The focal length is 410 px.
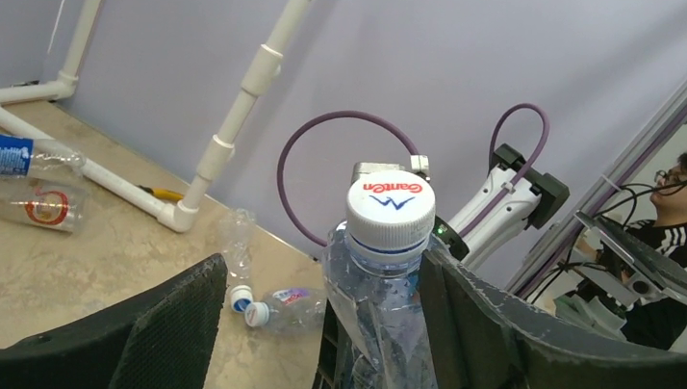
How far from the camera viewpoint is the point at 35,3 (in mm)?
731

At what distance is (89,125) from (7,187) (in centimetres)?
38.3

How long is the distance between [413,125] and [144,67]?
1.735ft

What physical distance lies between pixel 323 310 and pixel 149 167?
1.413 feet

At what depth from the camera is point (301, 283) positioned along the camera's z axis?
73.8cm

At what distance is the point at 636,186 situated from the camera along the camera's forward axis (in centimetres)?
70.6

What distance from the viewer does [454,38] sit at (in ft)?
2.292

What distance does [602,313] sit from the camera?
1.314 meters

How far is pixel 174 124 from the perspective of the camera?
0.828 meters

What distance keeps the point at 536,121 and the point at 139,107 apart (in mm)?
760

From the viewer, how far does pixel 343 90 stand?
75.6 centimetres

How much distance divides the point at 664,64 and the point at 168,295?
83.6cm

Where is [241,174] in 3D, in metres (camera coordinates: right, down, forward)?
(-0.209, -0.040, 0.845)

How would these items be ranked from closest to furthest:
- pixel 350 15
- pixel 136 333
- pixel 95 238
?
pixel 136 333
pixel 95 238
pixel 350 15

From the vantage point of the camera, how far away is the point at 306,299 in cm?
62.7

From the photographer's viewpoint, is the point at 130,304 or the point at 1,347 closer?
the point at 130,304

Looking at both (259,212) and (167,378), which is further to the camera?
(259,212)

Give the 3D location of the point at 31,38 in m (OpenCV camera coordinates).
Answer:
(-0.577, -0.289, 0.762)

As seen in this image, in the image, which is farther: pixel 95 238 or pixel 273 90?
pixel 273 90

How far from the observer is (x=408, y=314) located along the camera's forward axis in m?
0.161

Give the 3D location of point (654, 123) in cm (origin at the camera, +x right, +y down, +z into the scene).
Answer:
(52.6, -11.9, 67.9)

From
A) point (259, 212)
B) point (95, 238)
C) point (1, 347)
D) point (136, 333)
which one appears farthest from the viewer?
point (259, 212)

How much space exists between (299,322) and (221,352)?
130 mm
